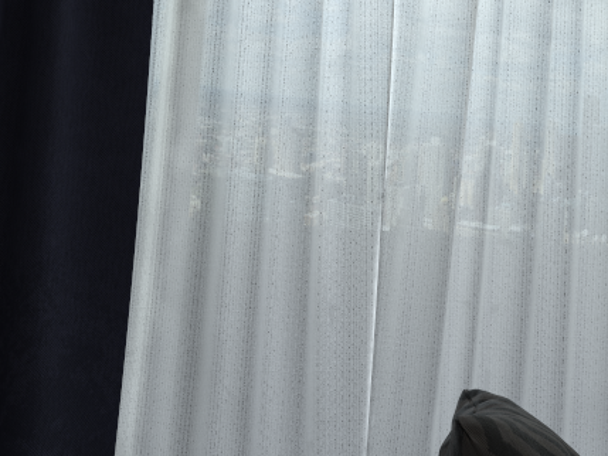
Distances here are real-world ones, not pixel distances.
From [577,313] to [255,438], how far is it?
0.91m

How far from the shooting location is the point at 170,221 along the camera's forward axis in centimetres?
288

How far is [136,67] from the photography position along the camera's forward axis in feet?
9.03

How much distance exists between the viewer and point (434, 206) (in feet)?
10.0

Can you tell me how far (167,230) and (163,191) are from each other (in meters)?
0.09

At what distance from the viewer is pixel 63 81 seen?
2671 mm

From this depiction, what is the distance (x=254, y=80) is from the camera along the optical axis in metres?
2.92

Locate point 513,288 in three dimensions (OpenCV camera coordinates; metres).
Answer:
(0.52, 0.15, 3.12)

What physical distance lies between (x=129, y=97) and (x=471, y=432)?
121 cm

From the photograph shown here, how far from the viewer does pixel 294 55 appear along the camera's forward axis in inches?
116

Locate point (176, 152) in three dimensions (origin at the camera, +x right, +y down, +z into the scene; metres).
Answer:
(-0.29, -0.17, 2.88)

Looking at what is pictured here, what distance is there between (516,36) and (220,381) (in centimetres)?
114

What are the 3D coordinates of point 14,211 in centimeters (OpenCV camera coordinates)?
(-60, -4, 269)

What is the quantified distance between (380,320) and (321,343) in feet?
0.49

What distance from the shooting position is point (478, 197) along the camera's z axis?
10.2 ft

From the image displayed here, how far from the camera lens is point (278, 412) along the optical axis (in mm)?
2935

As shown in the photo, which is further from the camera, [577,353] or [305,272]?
[577,353]

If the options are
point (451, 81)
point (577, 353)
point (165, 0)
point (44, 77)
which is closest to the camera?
point (44, 77)

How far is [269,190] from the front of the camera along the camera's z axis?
2937 millimetres

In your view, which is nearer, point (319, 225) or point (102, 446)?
point (102, 446)

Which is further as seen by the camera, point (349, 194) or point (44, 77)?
point (349, 194)

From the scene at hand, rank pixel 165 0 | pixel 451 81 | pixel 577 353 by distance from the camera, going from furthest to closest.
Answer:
pixel 577 353 > pixel 451 81 > pixel 165 0

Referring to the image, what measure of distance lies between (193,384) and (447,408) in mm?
652
